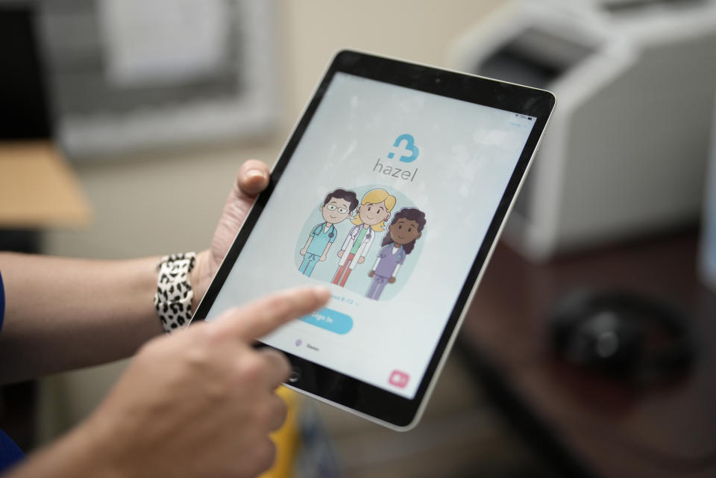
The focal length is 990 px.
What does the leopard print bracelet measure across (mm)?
about 28 millimetres
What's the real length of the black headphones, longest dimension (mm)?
about 149 millimetres
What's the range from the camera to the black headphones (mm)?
about 971 millimetres
